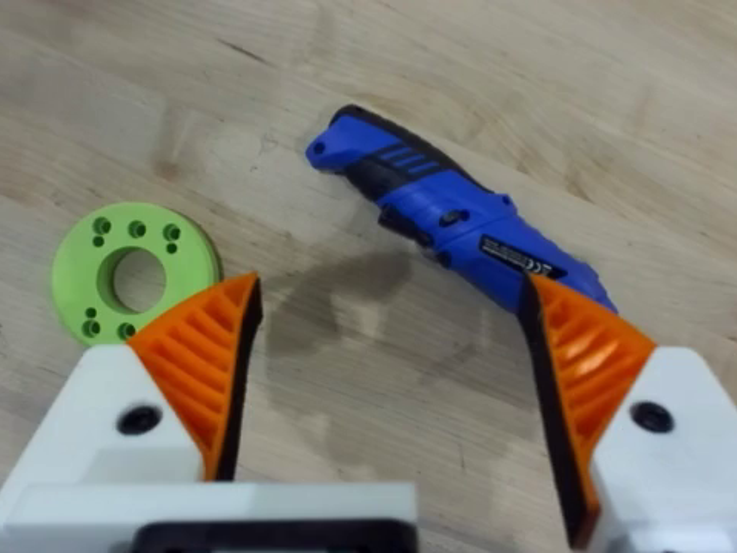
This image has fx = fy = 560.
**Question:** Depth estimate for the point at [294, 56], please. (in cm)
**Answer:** 33.9 cm

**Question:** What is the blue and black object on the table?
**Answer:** It is a handheld tool with a blue and black plastic body.

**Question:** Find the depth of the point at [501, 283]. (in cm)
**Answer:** 30.8 cm

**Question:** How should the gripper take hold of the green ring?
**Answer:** Grip it by its outer rim

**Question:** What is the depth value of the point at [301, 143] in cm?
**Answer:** 33.9 cm

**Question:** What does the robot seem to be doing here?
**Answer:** Reaching to pick something up

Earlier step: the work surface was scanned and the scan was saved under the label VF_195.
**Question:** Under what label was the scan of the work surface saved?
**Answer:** VF_195

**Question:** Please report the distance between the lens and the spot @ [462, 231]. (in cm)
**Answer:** 30.5 cm

